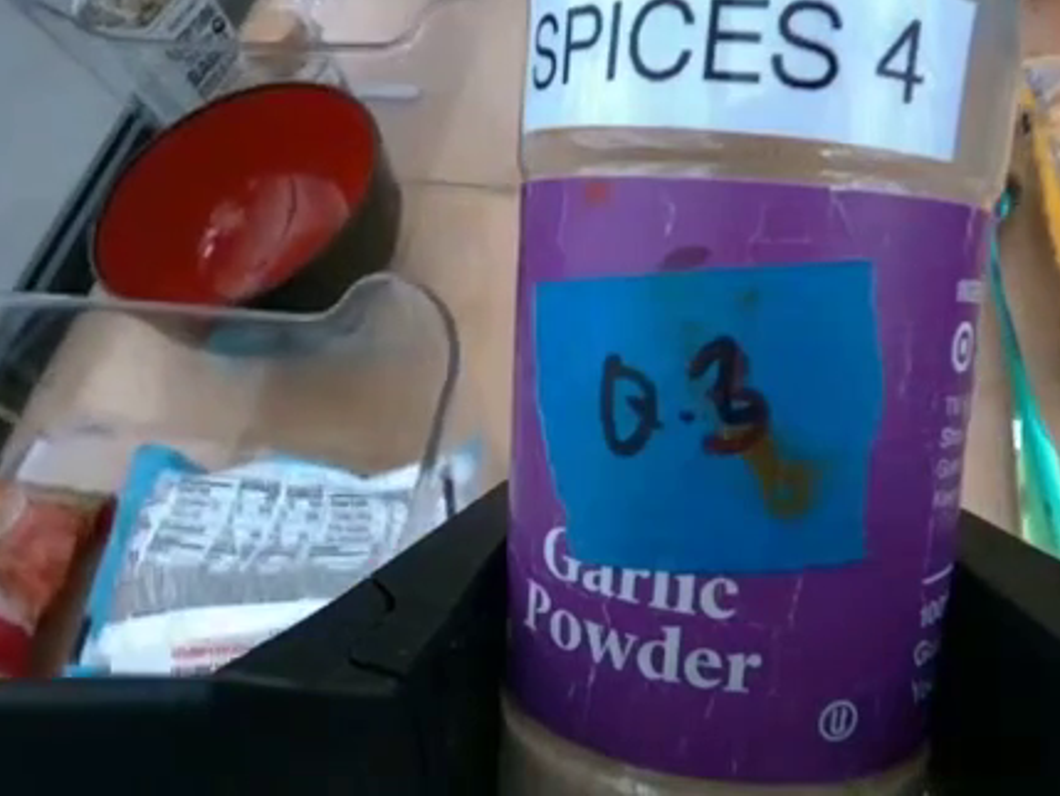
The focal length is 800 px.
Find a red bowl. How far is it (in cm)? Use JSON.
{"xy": [248, 216], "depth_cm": 32.7}
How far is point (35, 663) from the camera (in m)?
0.262
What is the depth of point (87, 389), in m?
0.341
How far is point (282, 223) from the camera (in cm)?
32.3
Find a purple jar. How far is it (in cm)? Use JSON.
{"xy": [749, 376], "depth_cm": 6.0}
